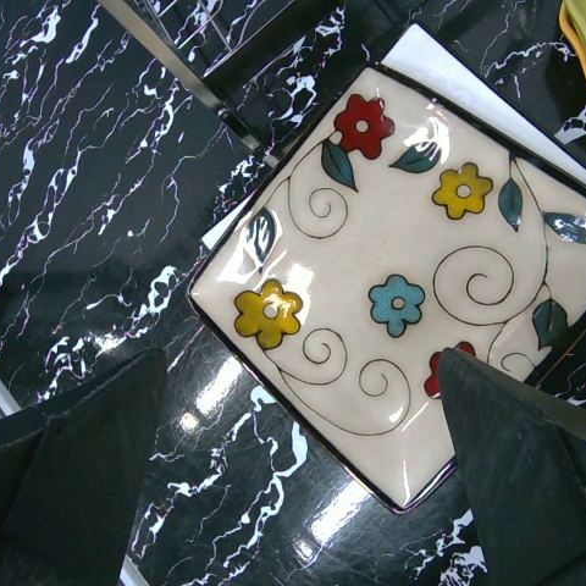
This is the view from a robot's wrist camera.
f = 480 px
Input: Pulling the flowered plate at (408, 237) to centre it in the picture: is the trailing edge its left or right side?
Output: right
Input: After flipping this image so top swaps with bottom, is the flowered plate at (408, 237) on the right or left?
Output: right
